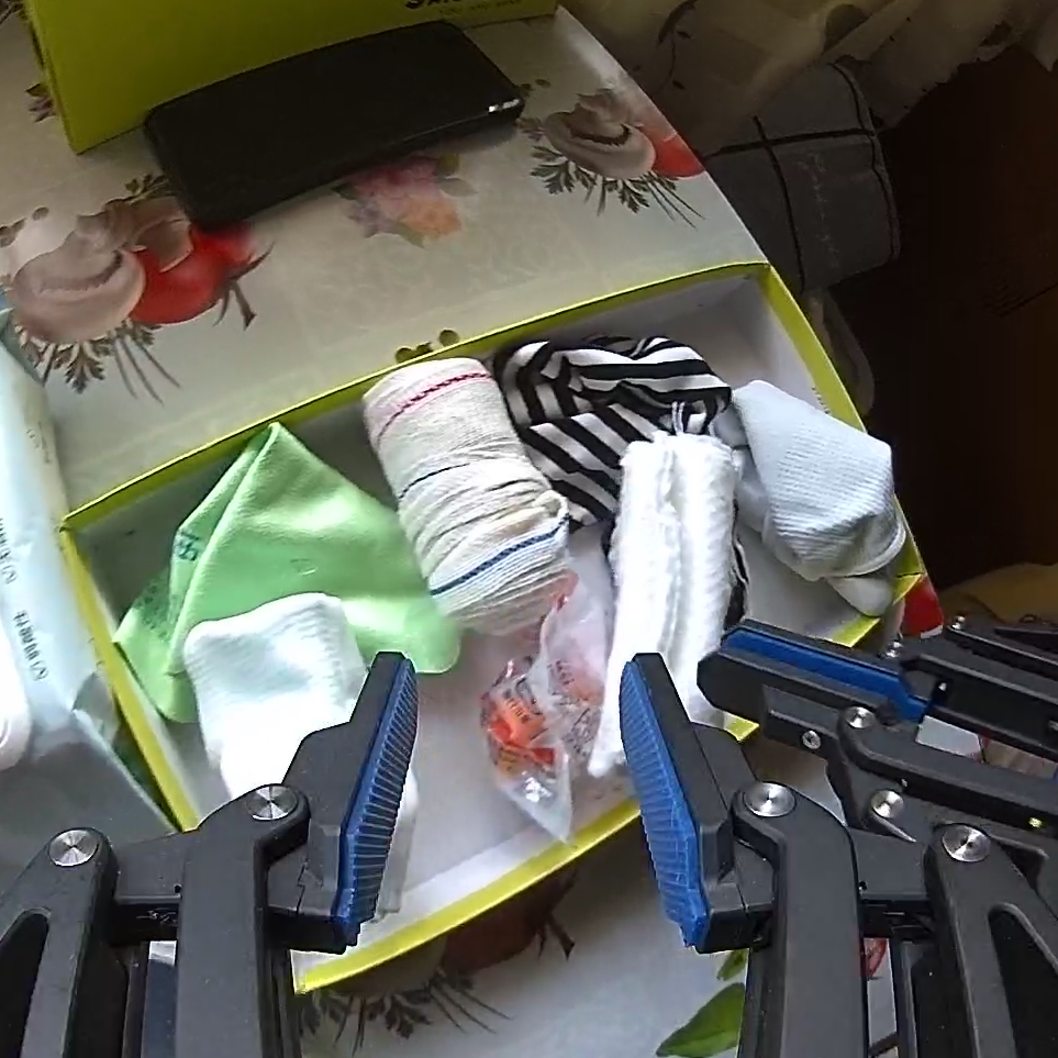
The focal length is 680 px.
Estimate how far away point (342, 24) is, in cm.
24.8
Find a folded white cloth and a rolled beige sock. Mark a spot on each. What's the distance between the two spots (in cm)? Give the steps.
Folded white cloth: pixel (670, 556), depth ≈ 19.1 cm
Rolled beige sock: pixel (463, 488), depth ≈ 18.4 cm
Offset across the image ≈ 6.2 cm
Depth offset = 19.1 - 18.4 = 0.7 cm
Distance = sqrt(offset across the image^2 + depth offset^2) = sqrt(6.2^2 + 0.7^2) = 6.2 cm
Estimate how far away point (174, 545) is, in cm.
17.4
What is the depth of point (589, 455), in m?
0.225
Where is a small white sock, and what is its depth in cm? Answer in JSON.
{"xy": [275, 676], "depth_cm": 15.7}
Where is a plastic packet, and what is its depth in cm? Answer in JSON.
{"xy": [539, 732], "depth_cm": 18.2}
